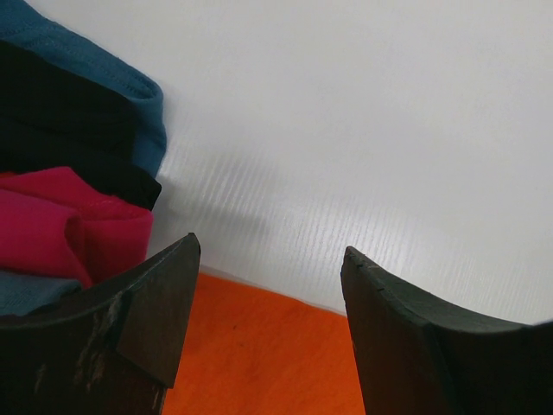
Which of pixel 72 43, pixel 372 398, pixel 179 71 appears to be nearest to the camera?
pixel 372 398

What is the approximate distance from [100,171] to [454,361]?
144mm

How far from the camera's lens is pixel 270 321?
212 mm

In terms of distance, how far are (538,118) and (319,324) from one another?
232 mm

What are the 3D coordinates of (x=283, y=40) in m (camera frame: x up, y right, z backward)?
(0.107, 0.003, -0.209)

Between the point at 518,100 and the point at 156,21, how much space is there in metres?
0.26

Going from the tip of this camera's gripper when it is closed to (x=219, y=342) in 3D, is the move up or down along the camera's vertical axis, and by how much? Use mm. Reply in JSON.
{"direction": "down", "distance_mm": 60}

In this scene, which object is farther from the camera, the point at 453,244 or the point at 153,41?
the point at 453,244

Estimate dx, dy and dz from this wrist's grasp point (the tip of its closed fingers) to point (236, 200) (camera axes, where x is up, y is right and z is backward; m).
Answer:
(0.026, -0.019, -0.056)

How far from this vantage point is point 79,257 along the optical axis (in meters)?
0.12

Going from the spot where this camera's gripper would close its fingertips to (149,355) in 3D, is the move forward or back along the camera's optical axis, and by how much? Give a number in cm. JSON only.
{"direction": "back", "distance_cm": 4.1}

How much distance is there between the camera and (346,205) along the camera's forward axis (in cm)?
22.3

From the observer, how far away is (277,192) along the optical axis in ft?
0.69

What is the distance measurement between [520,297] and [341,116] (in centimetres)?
20.1

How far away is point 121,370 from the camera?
89 millimetres

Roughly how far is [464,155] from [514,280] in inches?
4.21

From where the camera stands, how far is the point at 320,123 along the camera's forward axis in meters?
0.22

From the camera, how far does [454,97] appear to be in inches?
9.47

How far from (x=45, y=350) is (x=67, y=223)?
0.06 metres

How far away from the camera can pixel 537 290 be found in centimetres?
26.5

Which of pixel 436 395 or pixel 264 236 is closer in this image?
pixel 436 395

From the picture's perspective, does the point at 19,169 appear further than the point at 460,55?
No

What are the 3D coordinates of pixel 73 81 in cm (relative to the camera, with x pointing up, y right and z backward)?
(6.2, -9.8, -15.9)

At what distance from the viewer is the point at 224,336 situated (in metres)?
0.20

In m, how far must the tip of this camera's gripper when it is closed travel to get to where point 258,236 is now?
0.06

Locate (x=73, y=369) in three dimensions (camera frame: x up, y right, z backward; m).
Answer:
(-0.032, -0.042, -0.068)

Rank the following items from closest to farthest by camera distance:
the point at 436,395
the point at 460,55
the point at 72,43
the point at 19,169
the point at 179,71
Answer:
the point at 436,395
the point at 19,169
the point at 72,43
the point at 179,71
the point at 460,55
